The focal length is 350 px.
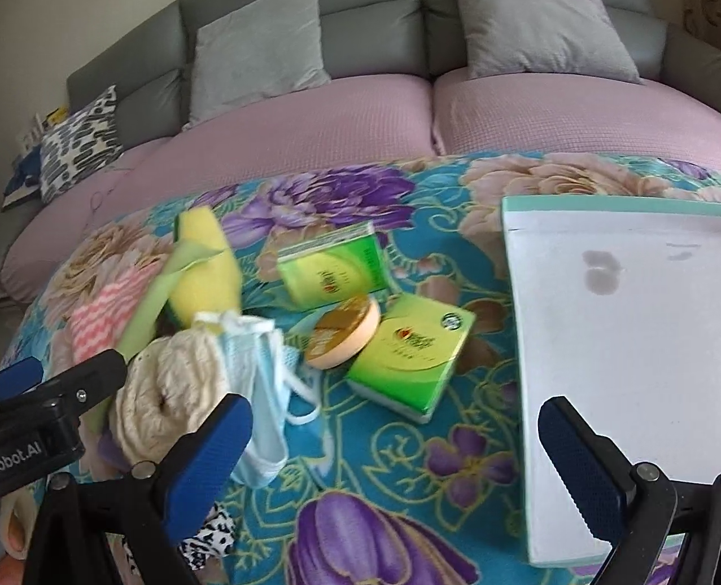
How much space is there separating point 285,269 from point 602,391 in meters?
0.197

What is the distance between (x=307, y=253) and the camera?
0.210 meters

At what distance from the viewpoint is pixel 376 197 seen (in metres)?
0.316

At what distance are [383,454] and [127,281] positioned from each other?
301 millimetres

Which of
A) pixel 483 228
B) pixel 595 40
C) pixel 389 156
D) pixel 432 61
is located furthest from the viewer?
pixel 432 61

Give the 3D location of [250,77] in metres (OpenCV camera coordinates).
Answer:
(-0.278, -0.517, 0.693)

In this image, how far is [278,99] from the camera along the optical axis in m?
0.672

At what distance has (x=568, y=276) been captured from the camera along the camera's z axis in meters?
0.202

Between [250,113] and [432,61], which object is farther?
[432,61]

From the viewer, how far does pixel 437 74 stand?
0.777 metres

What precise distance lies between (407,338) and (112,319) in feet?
0.838

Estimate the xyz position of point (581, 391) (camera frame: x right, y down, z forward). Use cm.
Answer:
(11.5, 5.2, 15.1)

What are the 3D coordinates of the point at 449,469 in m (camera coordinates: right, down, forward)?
(0.042, 0.086, 0.149)

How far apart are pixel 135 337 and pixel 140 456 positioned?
0.200 feet

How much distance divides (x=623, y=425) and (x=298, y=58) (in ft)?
2.889

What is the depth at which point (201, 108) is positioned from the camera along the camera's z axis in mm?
734

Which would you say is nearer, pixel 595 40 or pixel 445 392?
pixel 445 392

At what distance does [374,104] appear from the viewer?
1.759ft

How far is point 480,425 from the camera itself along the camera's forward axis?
16.0 cm

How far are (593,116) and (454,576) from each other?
55.8 centimetres

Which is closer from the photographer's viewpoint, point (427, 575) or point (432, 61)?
point (427, 575)

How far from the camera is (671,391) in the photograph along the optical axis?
128 millimetres

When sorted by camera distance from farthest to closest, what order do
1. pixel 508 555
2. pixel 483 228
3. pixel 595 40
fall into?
1. pixel 595 40
2. pixel 483 228
3. pixel 508 555
